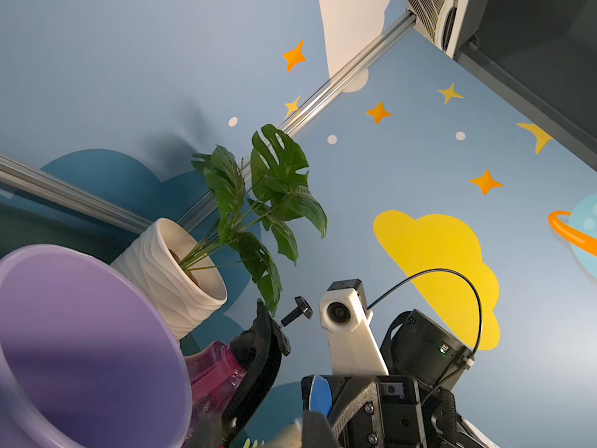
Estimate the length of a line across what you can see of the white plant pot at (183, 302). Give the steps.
Physical span ≈ 17.6 cm
Edge pixels: (138, 236), (209, 315)
Span in the image = √((209 − 138)² + (315 − 236)²) = 106 px
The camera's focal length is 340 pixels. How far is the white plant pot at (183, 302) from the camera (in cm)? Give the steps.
Distance from the camera = focal length × physical span / span in the image = 340 × 17.6 / 106 = 56.5 cm
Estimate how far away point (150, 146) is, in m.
0.67
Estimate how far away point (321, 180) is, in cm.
80.0
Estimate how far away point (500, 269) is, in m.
0.68
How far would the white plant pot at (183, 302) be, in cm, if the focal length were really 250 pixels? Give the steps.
Distance from the camera = focal length × physical span / span in the image = 250 × 17.6 / 106 = 41.5 cm
